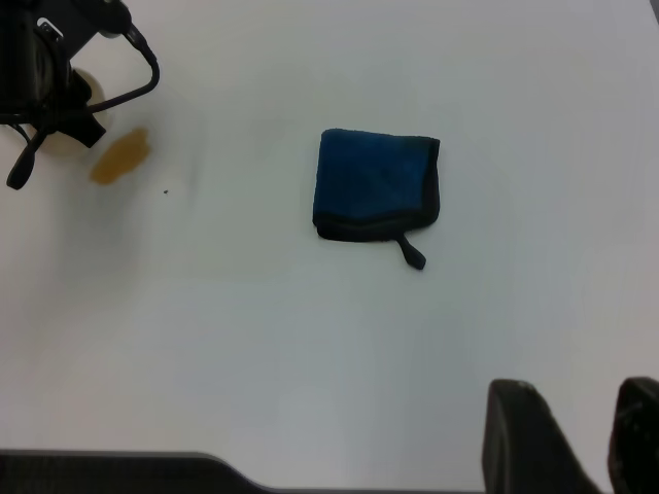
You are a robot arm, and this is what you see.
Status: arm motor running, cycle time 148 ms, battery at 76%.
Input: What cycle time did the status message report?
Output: 148 ms
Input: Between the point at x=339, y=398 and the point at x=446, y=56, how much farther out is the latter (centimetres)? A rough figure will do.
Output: roughly 20 centimeters
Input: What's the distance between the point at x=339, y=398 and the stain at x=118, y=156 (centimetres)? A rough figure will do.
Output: roughly 33 centimeters
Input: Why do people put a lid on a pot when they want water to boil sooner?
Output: The lid traps heat and steam, so the water warms up faster.
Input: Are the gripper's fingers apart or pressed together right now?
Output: The gripper is open, with a gap between its two fingers.
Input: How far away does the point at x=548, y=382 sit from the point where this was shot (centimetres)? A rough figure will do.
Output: roughly 49 centimeters
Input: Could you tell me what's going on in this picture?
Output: A folded dark blue cloth-like item with black edging lies on a white surface, with a brownish-yellow patch and a dark object with a cord at the upper left and black gripper fingers at the lower right.
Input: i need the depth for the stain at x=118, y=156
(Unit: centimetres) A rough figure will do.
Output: roughly 63 centimeters
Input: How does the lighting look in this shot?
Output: Rather dim, with soft shadows
